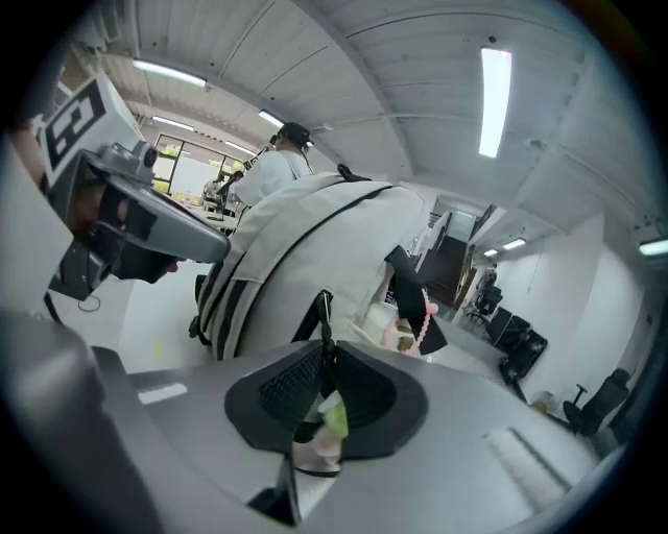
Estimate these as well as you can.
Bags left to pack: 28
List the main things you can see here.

Backpack, gripper, person in a cap, office chairs, ceiling lights

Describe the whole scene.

A large off-white bag with black trim fills the middle of the view, just beyond the dark gripper. Another device with a black-and-white square marker is on the left, and a person in a dark cap and white top is behind the bag. The room is bright and white, with long ceiling lights, windows at the back and black office chairs on the right.

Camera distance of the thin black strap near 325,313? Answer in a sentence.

From where the picture was taken, the thin black strap near 325,313 is about 11.9 cm away.

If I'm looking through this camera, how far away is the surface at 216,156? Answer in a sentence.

The z-distance from the camera to the surface at 216,156 is 313.4 cm.

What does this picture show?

A wide-angle view from a gripper facing an off-white backpack in a bright white office-like room, with a person in a cap behind it.

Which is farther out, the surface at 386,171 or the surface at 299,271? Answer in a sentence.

In terms of distance to the camera, between the surface at 386,171 and the surface at 299,271 the larger belongs to the surface at 386,171.

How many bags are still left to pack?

28 bags

